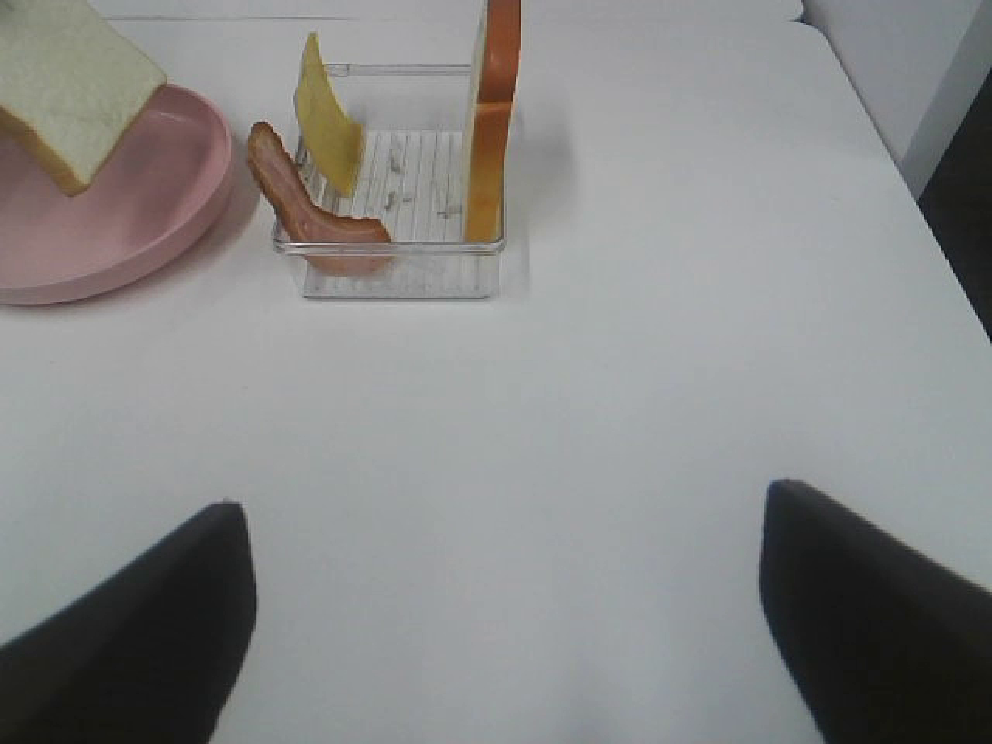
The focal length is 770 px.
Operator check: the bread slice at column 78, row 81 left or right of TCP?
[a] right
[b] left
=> [b]
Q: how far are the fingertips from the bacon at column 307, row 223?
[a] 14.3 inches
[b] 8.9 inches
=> [a]
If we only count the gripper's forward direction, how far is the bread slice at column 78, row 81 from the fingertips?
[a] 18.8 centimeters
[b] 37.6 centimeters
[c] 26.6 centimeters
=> [b]
